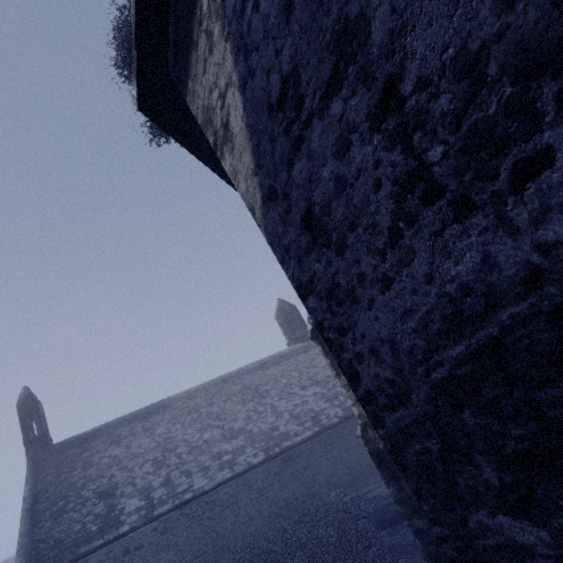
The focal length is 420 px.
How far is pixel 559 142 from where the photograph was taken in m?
1.92

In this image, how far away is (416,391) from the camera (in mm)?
3225

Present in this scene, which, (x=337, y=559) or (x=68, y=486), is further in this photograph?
(x=68, y=486)

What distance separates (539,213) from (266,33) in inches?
101

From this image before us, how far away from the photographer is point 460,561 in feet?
11.2

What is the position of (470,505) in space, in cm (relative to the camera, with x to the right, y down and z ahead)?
(127, 153, 311)

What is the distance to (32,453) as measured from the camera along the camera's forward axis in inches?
927

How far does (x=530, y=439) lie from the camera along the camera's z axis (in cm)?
252

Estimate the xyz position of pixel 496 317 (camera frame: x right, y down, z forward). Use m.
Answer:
(1.16, 0.19, 2.46)

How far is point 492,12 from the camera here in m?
1.96

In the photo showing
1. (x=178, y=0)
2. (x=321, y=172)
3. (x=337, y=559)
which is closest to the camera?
(x=321, y=172)

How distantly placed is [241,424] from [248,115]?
22.6 m

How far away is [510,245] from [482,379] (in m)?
0.87

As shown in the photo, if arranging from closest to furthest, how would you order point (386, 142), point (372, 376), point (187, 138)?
point (386, 142) → point (372, 376) → point (187, 138)

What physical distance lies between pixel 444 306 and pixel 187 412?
1016 inches

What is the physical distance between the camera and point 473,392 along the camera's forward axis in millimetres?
2769

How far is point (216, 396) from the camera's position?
2761 cm

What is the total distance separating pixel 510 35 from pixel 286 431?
920 inches

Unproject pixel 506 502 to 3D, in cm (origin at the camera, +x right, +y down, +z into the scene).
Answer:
(137, 136, 282)

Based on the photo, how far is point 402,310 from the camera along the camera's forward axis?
309cm

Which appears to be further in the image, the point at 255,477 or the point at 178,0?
the point at 255,477

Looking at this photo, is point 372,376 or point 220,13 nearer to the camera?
point 372,376

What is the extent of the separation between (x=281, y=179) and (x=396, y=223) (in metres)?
1.42
